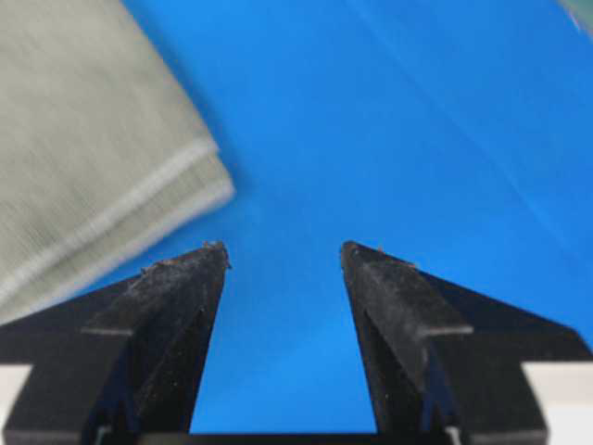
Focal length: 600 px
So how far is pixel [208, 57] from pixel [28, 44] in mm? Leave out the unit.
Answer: 114
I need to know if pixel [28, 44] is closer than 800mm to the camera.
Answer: Yes
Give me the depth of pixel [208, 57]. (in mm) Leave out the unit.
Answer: 382
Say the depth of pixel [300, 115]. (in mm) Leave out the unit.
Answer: 371
